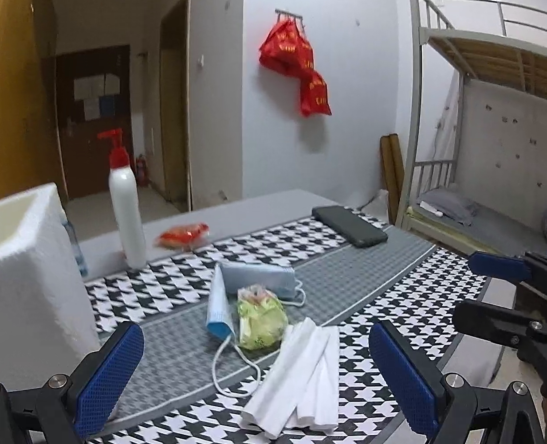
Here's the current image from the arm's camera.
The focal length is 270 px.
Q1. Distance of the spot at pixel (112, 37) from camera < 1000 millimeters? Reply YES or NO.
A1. NO

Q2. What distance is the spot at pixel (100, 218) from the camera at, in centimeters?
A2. approximately 243.1 centimeters

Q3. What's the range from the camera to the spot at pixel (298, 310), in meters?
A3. approximately 0.300 meters

